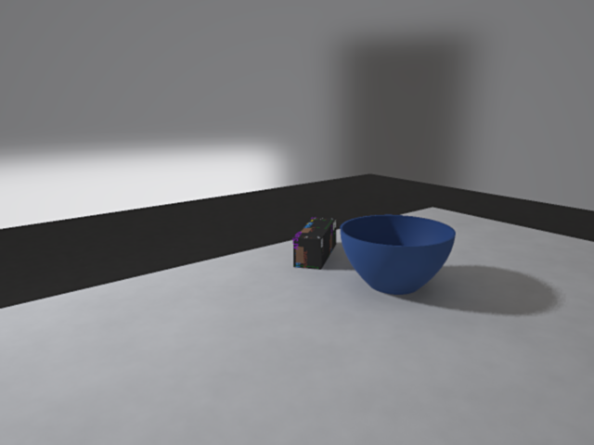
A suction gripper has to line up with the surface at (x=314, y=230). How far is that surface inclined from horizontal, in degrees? 0 degrees
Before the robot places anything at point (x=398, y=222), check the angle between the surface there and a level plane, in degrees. 82 degrees
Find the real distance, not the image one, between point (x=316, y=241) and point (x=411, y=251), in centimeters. 18.1 centimetres
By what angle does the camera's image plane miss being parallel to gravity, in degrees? 15 degrees
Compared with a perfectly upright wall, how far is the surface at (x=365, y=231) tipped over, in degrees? 15 degrees
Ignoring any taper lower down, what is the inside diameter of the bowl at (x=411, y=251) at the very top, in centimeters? 15.0 centimetres
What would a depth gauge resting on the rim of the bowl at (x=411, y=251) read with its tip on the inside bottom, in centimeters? 8.1 centimetres
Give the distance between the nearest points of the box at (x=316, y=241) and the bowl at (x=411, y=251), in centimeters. 4.4 centimetres
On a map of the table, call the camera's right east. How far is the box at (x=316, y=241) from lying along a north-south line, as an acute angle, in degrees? 16 degrees
